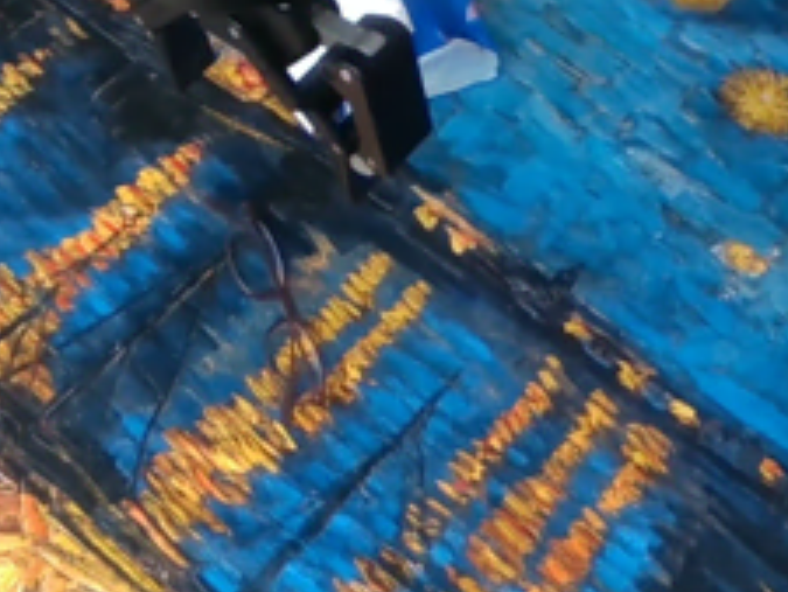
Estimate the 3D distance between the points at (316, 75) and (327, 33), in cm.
3.7
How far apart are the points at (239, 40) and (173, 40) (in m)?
0.088
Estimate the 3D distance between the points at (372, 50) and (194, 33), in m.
0.135
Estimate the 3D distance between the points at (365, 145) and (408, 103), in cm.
2.1
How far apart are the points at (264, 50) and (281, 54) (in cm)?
0.6
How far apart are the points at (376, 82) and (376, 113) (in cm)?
1.3
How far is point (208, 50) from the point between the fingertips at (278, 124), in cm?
4.4
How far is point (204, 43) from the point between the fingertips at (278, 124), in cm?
4.5
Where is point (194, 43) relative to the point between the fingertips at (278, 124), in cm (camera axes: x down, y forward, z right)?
-3.2, -0.1, -3.3
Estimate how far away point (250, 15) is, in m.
0.559
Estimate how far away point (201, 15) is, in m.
0.587
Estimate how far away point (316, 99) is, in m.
0.577
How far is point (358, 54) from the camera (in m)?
0.538
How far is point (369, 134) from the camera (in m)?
0.565
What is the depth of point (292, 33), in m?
0.550
